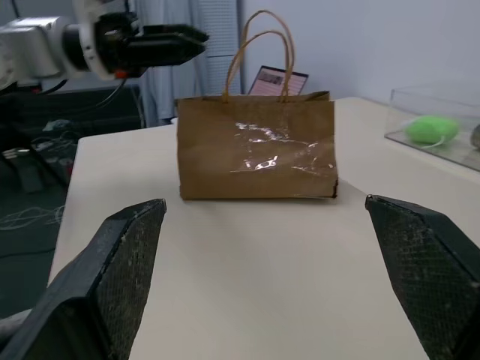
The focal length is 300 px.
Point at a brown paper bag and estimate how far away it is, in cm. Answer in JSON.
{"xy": [247, 146], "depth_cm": 39.4}
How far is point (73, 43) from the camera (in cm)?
31.7
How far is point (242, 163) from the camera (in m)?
0.394
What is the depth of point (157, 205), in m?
0.093
